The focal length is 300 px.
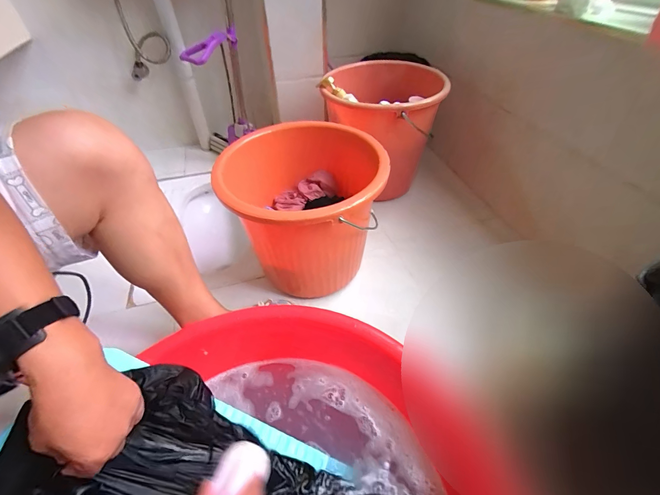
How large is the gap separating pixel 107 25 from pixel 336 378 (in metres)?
1.13

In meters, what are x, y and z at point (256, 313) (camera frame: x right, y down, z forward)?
(-0.125, 0.112, 0.511)

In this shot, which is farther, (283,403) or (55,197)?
(283,403)

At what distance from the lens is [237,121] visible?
1.05 m

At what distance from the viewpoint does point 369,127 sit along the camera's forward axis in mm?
790

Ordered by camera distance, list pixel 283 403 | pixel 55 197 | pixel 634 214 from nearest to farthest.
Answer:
pixel 55 197 < pixel 283 403 < pixel 634 214

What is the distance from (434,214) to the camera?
0.94 meters

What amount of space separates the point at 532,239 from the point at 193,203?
1.09 meters

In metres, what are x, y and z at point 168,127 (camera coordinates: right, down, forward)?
(-0.603, -0.450, 1.131)

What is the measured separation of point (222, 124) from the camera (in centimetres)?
132.8

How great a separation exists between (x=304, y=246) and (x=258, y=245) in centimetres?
10.9

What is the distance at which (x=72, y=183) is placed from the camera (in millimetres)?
347

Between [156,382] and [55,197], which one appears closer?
[55,197]

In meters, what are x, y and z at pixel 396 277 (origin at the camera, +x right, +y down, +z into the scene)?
(0.183, 0.083, 0.829)

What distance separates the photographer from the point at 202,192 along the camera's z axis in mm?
1117

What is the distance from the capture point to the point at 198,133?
3.869ft

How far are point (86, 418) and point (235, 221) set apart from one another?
0.91m

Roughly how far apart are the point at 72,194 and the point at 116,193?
0.04 m

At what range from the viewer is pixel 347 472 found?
17.65 inches

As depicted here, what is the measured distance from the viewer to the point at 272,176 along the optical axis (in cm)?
81.1

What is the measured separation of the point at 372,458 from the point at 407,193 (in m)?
0.76

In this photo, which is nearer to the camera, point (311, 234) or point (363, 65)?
point (311, 234)

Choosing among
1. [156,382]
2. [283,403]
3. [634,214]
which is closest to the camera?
[156,382]
